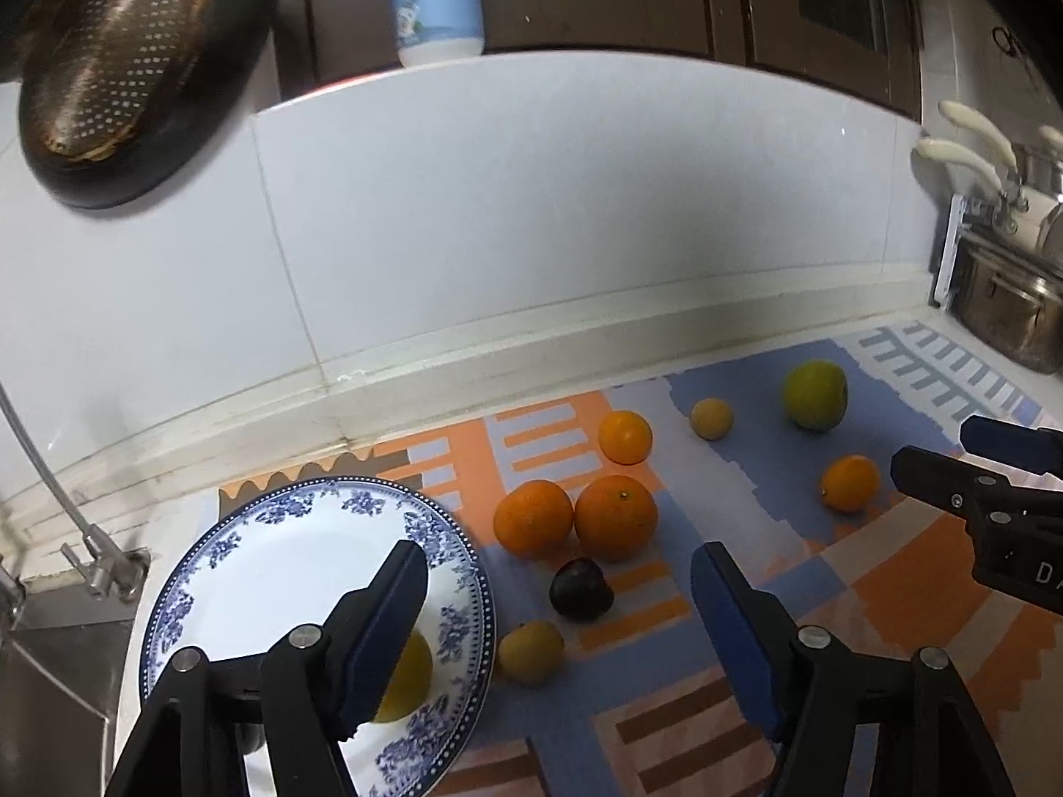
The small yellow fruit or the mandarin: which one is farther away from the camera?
mandarin
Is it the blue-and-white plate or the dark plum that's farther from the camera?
blue-and-white plate
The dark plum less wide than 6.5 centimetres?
yes
